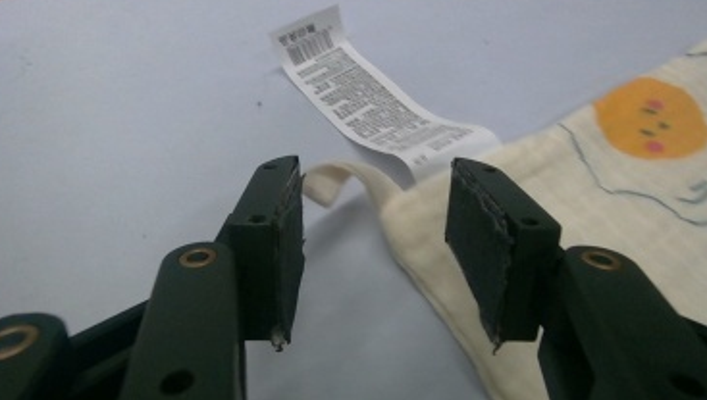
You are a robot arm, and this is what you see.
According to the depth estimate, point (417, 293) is 115 mm from the camera.
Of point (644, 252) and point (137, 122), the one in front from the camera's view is point (644, 252).
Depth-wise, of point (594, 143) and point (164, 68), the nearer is point (594, 143).
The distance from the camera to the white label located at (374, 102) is 151 mm.
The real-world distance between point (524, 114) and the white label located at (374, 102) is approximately 53 mm.
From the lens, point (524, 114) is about 147 mm away.
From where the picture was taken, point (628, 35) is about 166 mm away.
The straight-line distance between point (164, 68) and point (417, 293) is 130 mm.
